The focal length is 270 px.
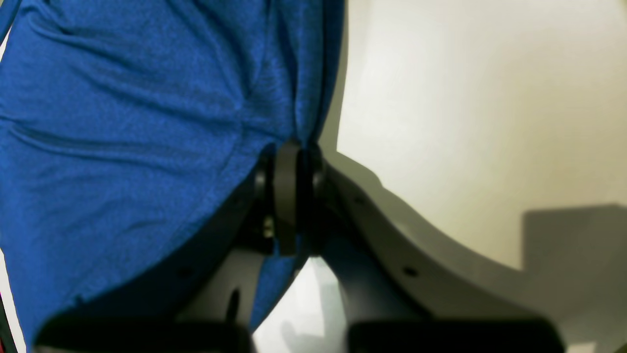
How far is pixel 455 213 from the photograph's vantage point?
0.353 feet

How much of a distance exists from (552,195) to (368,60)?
8.7 centimetres

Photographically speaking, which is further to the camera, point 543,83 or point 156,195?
point 156,195

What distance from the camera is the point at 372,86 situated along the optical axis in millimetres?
118

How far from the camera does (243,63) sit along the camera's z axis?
5.07 inches

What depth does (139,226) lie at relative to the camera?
156mm

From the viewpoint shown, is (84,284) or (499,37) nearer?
(499,37)

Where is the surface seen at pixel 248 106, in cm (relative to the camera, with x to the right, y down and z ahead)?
(-3.0, -3.4, 12.8)

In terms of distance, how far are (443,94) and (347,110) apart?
40 millimetres

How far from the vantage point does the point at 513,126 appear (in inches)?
3.83

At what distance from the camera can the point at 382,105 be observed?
0.117 meters

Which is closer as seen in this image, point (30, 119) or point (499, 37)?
point (499, 37)

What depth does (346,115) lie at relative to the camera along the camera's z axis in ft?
0.403

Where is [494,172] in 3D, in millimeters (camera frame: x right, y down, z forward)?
(69, -2, 101)

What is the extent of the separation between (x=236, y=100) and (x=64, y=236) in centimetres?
15.3

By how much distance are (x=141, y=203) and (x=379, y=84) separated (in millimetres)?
144

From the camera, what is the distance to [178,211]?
0.475 feet

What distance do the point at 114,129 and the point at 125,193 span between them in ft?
0.128

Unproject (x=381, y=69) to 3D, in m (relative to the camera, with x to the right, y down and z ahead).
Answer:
(0.030, -0.047, 0.116)

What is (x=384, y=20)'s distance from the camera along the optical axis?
0.115 metres

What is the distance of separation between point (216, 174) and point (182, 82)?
2.09 inches
